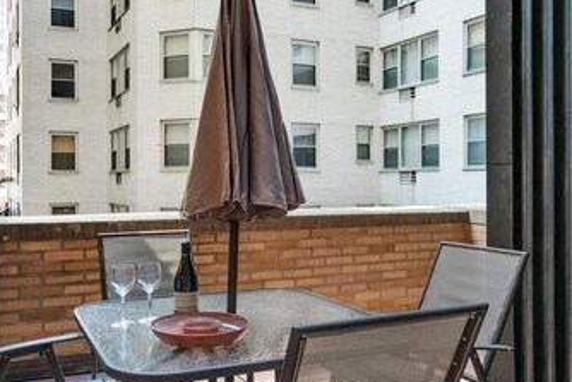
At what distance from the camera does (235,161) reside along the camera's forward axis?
2.43m

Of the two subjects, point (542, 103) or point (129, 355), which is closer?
point (129, 355)

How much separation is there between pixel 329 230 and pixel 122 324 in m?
2.42

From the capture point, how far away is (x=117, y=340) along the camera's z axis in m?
2.14

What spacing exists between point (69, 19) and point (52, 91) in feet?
6.35

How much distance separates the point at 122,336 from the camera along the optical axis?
2.19m

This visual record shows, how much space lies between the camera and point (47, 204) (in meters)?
14.8

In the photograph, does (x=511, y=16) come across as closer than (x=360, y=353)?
No

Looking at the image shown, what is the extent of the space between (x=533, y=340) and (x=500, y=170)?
897mm

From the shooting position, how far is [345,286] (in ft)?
15.0

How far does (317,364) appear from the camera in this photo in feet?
4.70

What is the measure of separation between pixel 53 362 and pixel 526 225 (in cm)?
240

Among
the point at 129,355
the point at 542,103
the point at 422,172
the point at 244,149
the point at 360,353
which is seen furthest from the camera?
the point at 422,172

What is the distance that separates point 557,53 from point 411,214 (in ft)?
6.79

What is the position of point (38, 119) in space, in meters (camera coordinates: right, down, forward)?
(-6.33, -1.83, 14.65)

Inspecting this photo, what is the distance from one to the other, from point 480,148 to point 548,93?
34.3 feet

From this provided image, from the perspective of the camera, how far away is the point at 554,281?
3.05m

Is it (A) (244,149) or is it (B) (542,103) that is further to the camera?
(B) (542,103)

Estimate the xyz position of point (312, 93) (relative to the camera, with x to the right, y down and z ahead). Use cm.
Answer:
(61, -240, 1478)

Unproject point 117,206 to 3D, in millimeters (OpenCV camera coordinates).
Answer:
(-4299, 394, 14743)

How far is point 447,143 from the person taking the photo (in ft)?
45.5

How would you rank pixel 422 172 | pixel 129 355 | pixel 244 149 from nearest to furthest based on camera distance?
pixel 129 355, pixel 244 149, pixel 422 172

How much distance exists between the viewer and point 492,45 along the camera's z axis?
339cm
